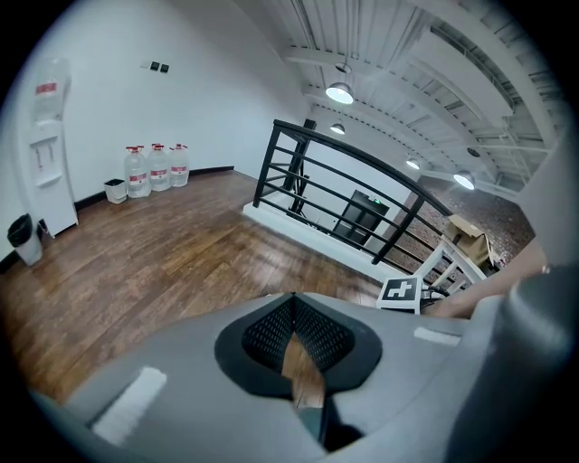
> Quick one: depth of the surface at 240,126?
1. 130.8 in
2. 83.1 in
2
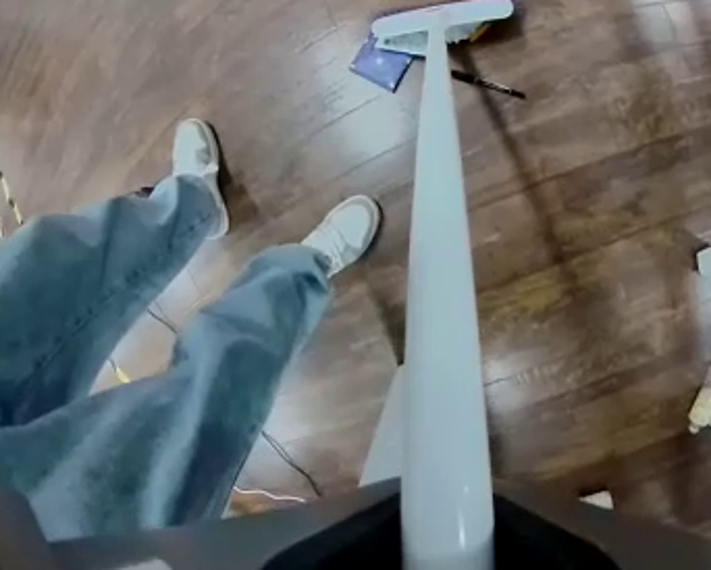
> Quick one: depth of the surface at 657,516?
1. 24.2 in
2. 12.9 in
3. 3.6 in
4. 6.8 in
1
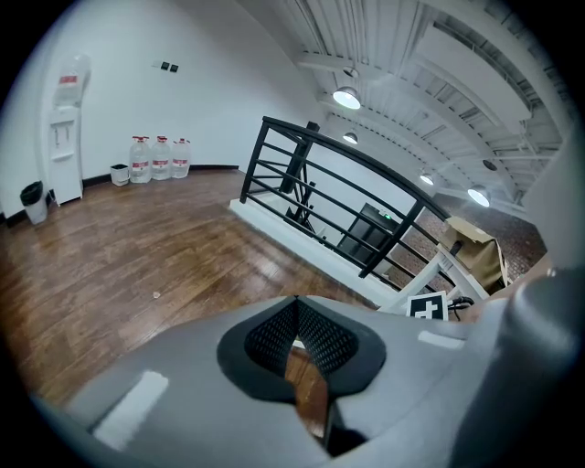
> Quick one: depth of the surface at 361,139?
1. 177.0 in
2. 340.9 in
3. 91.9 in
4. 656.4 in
1
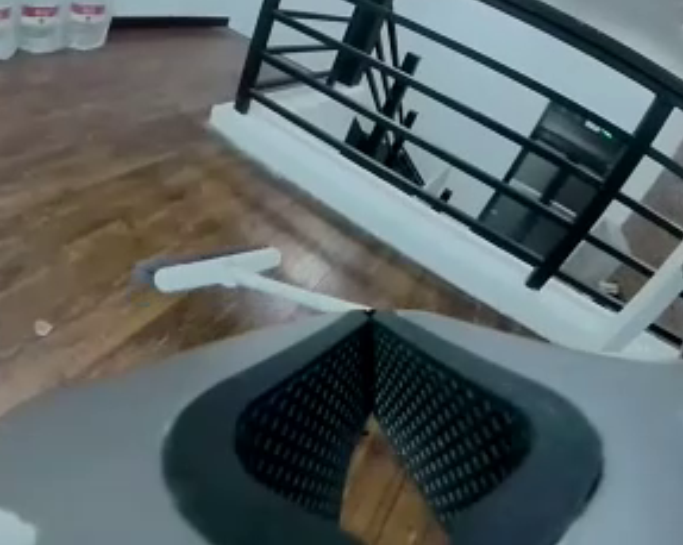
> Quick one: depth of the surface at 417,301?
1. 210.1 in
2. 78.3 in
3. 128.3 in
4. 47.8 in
4
